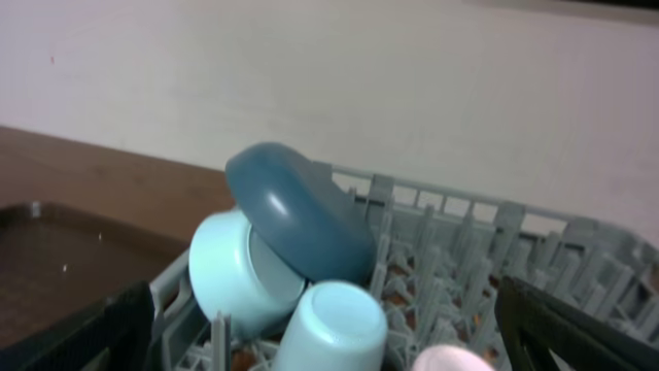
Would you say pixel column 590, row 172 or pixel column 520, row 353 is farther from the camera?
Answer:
pixel column 590, row 172
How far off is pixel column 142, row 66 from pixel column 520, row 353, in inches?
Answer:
28.8
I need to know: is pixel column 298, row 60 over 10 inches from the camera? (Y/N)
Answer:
Y.
